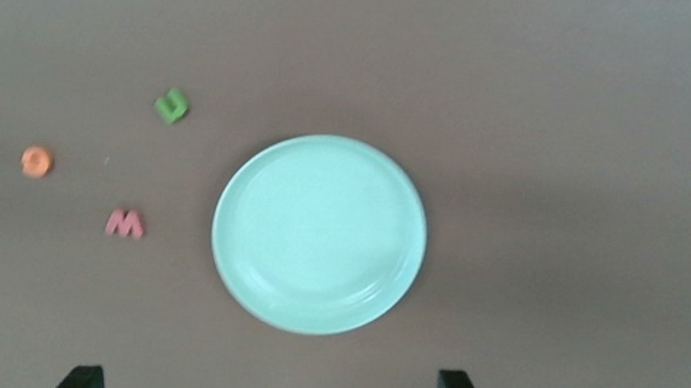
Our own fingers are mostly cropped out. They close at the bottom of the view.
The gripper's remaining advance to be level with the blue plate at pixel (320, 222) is 38.0 cm.
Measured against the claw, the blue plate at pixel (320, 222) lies right.
